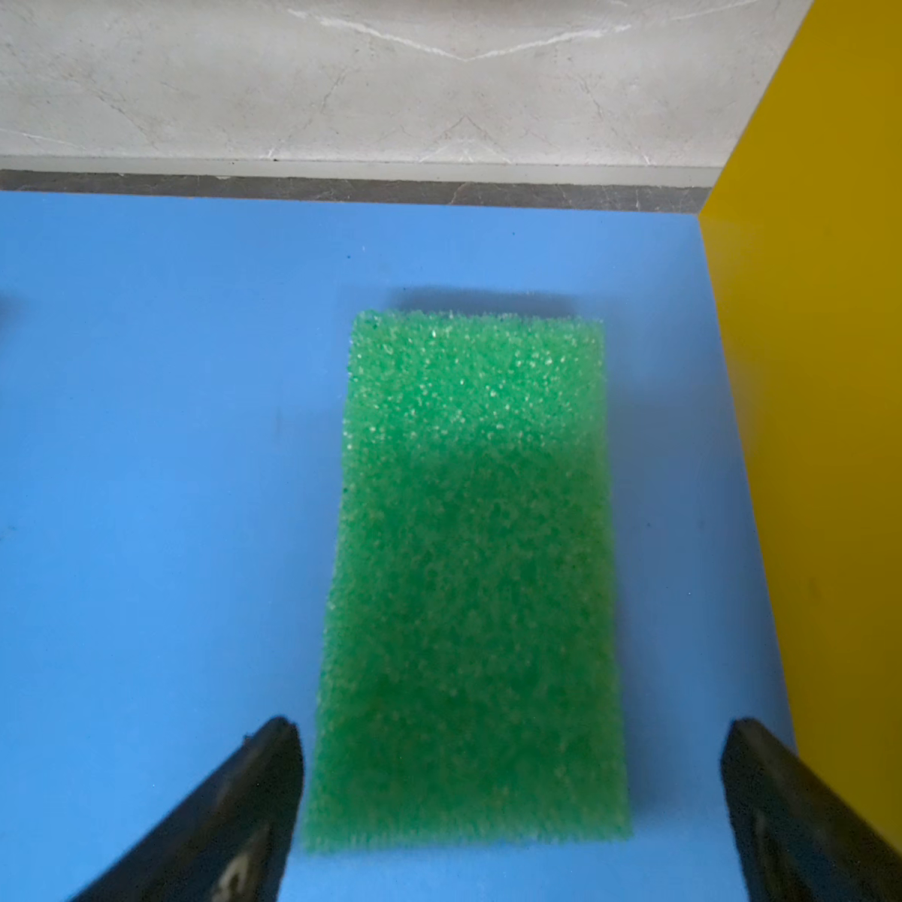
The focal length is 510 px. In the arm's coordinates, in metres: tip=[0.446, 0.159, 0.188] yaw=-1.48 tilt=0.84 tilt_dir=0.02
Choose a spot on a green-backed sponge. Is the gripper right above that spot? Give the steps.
Green-backed sponge: at (470, 715)
Spot straight below the gripper: (504, 732)
Gap right in the image ≈ -0.008 m
Gap up in the image ≈ 0.003 m
Image right, in the arm's axes = (cos(yaw), sin(yaw)) = (cos(-1.48), sin(-1.48)) = (0.091, -0.996)
Image up, in the arm's axes = (-sin(yaw), cos(yaw)) = (0.996, 0.091)
Move = gap right * image right + gap up * image up = -0.008 * (0.091, -0.996) + 0.003 * (0.996, 0.091) = (0.002, 0.008) m
Target = tip + move = (0.446, 0.159) + (0.002, 0.008) = (0.448, 0.167) m
Distance to move = sqrt(0.002^2 + 0.008^2) = 0.008 m
Lined up (within 0.02 m)? 0.008 < 0.02, so yes
